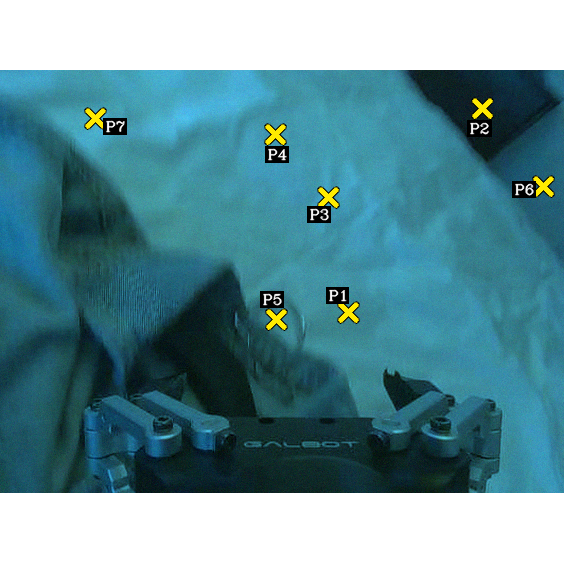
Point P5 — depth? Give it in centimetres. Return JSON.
{"answer_cm": 37.5}
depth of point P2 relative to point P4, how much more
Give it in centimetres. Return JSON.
{"answer_cm": 195.5}
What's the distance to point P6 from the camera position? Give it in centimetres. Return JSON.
{"answer_cm": 289.2}
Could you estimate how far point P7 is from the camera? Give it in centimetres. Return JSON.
{"answer_cm": 37.4}
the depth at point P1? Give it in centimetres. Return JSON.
{"answer_cm": 46.9}
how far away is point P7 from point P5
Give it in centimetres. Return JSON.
{"answer_cm": 24.8}
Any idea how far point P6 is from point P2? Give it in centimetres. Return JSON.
{"answer_cm": 81.1}
